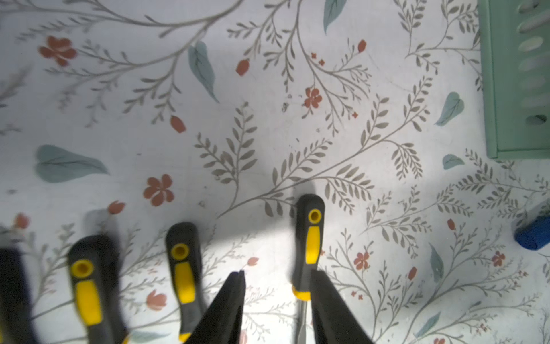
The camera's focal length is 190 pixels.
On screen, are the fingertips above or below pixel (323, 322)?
above

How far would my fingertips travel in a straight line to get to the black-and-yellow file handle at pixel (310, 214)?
0.038 m

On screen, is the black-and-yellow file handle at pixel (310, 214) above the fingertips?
yes

